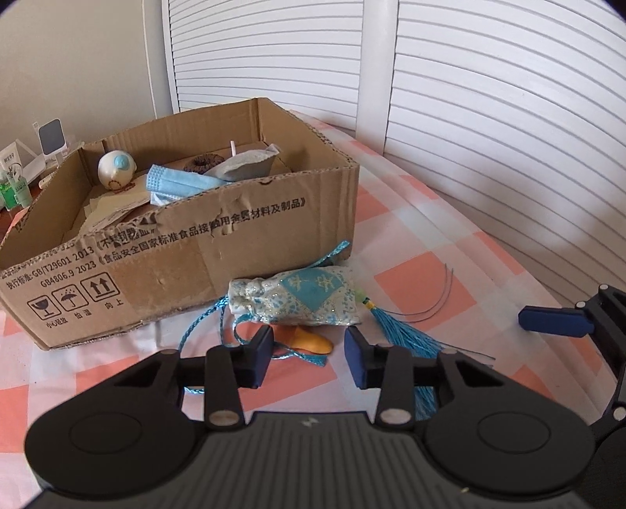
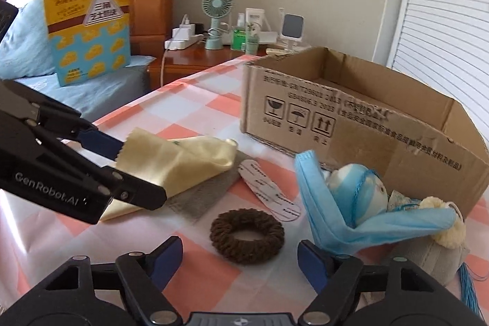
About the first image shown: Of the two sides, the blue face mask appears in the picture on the left.
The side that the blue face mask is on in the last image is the right.
